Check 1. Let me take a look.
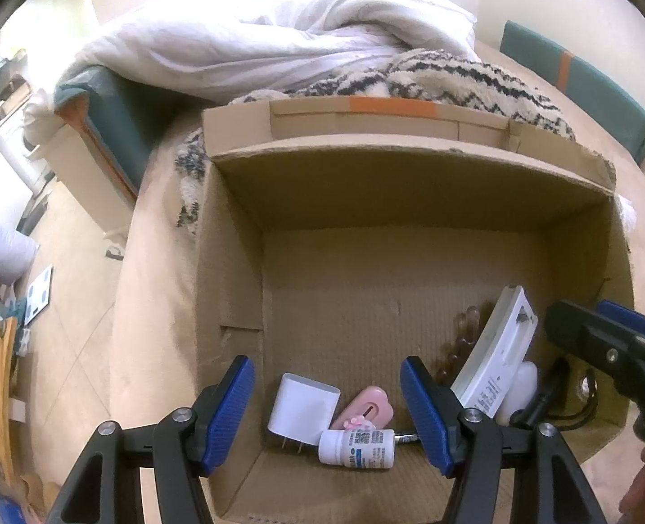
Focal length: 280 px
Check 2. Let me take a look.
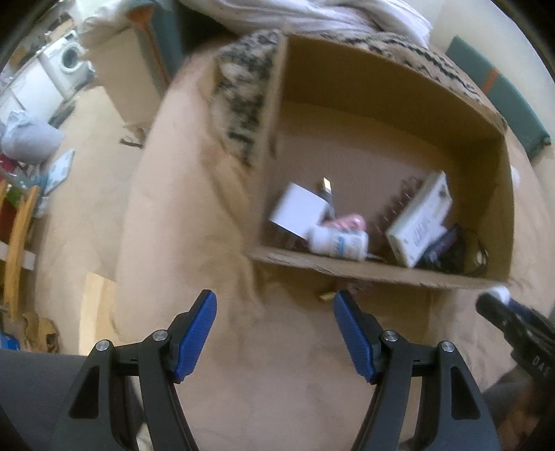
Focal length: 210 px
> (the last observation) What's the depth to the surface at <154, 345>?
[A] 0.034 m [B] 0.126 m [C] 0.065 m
C
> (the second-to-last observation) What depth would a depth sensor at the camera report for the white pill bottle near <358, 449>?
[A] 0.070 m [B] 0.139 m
B
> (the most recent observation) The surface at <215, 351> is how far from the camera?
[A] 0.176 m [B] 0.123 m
A
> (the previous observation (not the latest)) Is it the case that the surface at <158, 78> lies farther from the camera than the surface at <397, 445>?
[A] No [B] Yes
B
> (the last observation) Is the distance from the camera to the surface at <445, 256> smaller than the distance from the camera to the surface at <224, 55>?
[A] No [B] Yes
B
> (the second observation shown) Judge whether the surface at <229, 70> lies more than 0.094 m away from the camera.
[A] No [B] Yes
B
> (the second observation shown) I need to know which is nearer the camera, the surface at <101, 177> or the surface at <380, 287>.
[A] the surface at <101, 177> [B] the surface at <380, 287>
B
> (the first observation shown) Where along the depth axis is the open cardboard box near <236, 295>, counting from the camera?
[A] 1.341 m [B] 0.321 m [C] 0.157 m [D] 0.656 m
C
